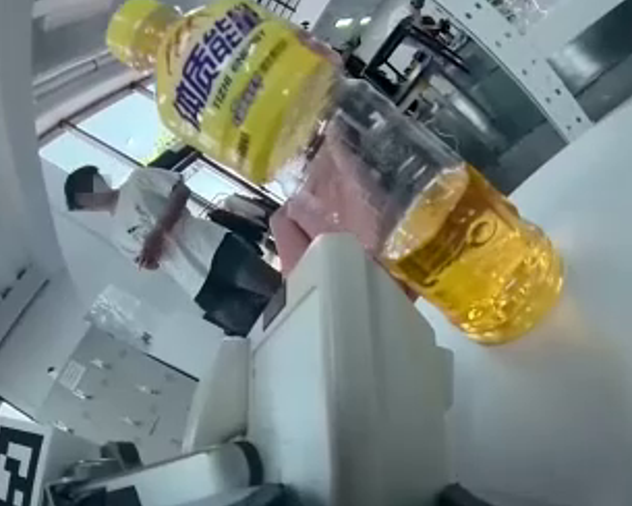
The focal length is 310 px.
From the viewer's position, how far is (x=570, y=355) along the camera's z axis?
0.09m

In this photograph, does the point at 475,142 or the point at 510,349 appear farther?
the point at 475,142

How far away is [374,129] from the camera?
0.379 feet

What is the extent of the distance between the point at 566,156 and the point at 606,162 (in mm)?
39

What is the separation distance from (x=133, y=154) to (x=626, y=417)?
17.910 ft

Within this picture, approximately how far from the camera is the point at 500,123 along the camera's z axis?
1.22 metres

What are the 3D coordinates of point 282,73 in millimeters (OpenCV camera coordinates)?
(-12, -59, 102)

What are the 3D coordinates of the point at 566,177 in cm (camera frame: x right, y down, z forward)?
(14.4, -5.3, 15.3)

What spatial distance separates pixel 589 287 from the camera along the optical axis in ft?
0.33

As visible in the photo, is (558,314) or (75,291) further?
(75,291)

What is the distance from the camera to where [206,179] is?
4846mm

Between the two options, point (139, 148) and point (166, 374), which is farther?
point (139, 148)

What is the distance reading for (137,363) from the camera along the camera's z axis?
92.45 inches

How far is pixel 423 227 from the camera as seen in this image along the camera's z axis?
0.12 m

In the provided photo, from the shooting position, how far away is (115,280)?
3.03 metres

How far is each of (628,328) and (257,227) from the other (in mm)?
4173

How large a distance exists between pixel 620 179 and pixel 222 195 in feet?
16.41

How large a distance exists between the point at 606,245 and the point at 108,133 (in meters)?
5.82

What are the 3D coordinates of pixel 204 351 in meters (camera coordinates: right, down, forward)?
(-1.035, 0.853, 2.695)

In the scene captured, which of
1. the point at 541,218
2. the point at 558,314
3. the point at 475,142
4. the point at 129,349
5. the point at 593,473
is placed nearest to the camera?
the point at 593,473

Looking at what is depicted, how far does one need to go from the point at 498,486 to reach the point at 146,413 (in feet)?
9.03

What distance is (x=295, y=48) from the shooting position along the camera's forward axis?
104 millimetres

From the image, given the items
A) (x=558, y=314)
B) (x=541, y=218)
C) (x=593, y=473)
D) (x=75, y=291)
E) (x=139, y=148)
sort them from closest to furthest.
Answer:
(x=593, y=473) → (x=558, y=314) → (x=541, y=218) → (x=75, y=291) → (x=139, y=148)
